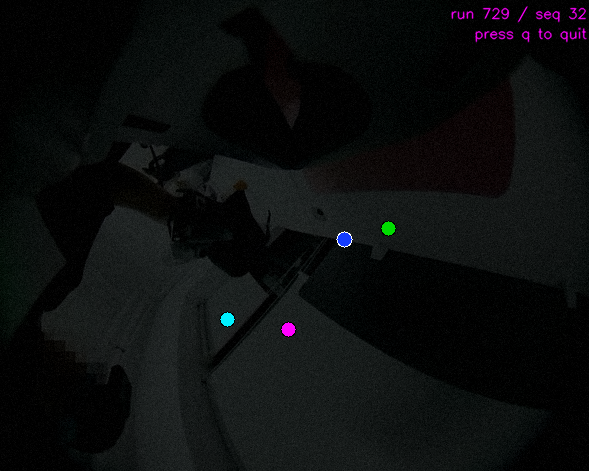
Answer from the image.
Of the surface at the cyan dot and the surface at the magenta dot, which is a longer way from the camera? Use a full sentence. Between the surface at the magenta dot and the surface at the cyan dot, the one that lies farther from the camera is the surface at the cyan dot.
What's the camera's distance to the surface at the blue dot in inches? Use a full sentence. From where the picture was taken, the surface at the blue dot is about 19.0 inches away.
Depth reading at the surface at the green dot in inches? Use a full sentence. The surface at the green dot appears at a camera distance of 12.4 inches.
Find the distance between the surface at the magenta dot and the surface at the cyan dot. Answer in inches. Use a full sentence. The Euclidean distance from the surface at the magenta dot to the surface at the cyan dot measures 21.7 inches.
